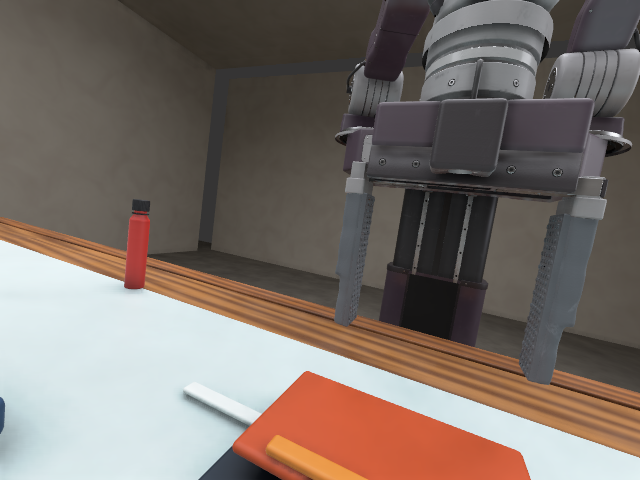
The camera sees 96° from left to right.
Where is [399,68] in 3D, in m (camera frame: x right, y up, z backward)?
(0.150, 0.323, -0.547)

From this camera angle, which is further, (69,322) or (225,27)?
(225,27)

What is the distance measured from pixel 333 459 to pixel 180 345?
0.21 m

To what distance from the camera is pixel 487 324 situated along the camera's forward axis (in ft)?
11.25

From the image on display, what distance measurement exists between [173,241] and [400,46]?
5.23 meters

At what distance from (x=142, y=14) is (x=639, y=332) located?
7279mm

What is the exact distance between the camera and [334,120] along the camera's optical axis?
4.71m

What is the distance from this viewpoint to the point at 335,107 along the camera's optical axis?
469.6cm

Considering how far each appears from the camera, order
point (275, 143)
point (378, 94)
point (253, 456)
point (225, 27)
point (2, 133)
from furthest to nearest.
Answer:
point (275, 143) → point (225, 27) → point (2, 133) → point (378, 94) → point (253, 456)

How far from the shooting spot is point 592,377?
2.39 m

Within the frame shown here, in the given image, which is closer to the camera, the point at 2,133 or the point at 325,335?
the point at 325,335

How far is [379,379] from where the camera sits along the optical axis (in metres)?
0.28

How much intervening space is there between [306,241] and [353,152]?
439.9cm

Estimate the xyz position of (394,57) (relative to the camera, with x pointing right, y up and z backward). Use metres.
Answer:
(0.133, 0.325, -0.517)

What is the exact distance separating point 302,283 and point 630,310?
3909mm

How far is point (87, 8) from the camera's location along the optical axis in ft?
11.09

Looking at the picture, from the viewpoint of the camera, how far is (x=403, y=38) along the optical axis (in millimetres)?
467

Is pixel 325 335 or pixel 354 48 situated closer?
pixel 325 335

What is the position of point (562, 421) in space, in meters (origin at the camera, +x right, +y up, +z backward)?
(0.250, -0.187, -0.299)

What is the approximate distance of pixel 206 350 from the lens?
28.5cm

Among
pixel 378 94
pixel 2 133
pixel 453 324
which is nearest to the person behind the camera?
pixel 378 94

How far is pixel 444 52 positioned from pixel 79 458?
0.30m

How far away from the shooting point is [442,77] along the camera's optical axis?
168mm
